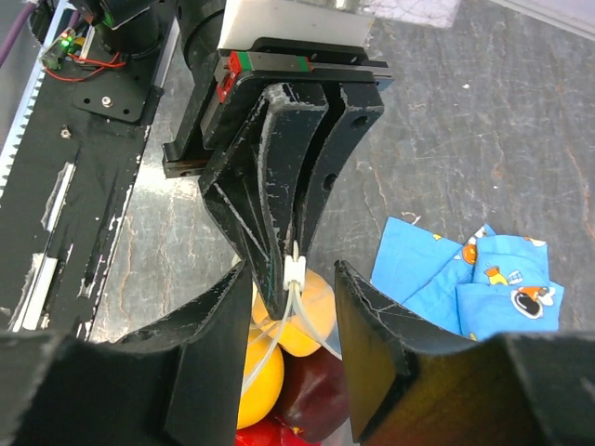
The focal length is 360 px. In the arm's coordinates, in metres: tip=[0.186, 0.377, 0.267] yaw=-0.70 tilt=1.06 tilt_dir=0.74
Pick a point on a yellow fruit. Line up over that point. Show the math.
Yellow fruit: pixel (257, 401)
Where the gripper would land: (281, 267)
Offset right in the image: about 0.000 m
Offset up in the image: about -0.089 m
Image right, in the arm's axes = (cos(yaw), sin(yaw)) = (cos(-0.70), sin(-0.70)) = (0.765, -0.644)
Image up, in the arm's axes = (-sin(yaw), cos(yaw)) = (0.644, 0.765)
Move = offset right * image right + offset up * image up = 0.000 * (0.765, -0.644) + (-0.089) * (0.644, 0.765) = (-0.057, -0.068) m
Goal = tip + move = (0.186, 0.377) + (-0.057, -0.068) = (0.129, 0.309) m
Length of the move = sqrt((-0.057)^2 + (-0.068)^2) = 0.089 m
Lined up already (within 0.02 m)? 0.089 >= 0.02, so no
